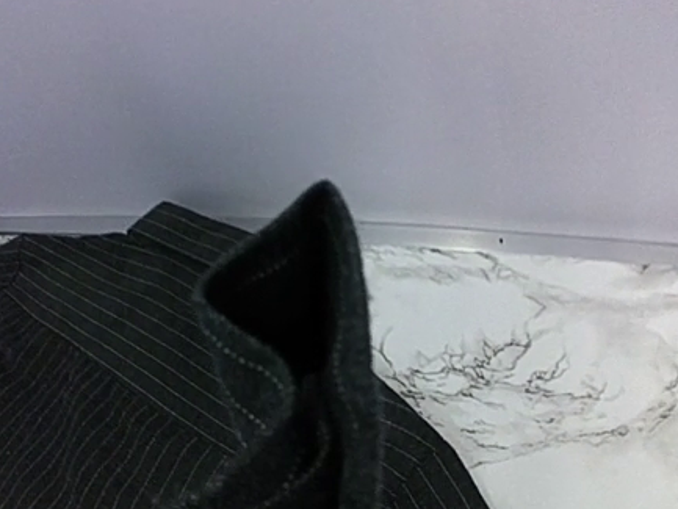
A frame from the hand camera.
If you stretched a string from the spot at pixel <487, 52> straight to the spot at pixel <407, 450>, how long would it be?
roughly 22.1 cm
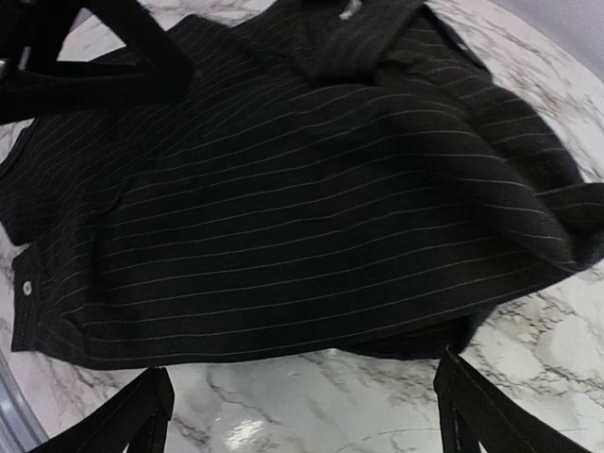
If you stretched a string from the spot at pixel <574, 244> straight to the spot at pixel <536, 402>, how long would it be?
roughly 13.2 cm
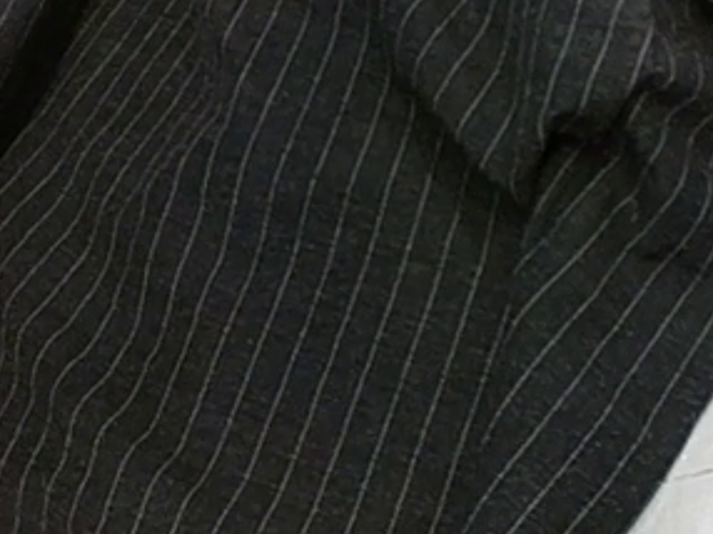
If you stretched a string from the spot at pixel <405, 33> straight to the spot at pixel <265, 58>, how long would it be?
roughly 5.3 cm
